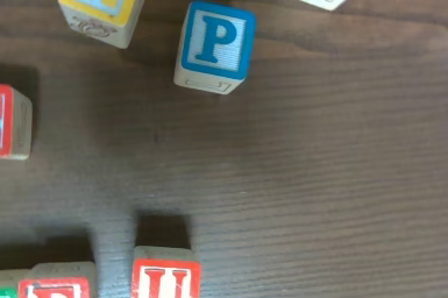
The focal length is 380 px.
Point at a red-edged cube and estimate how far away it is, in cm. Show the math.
Pixel: (165, 282)
Endpoints: (131, 284), (200, 289)
Span in the image = sqrt((200 - 131)**2 + (289 - 284)**2) = 69 px
Actual span ~ 3.1 cm
Depth = focal length * actual span / span in the image = 380 * 3.1 / 69 = 17.1 cm
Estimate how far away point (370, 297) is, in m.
0.212
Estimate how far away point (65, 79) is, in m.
0.186
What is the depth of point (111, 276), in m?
0.196
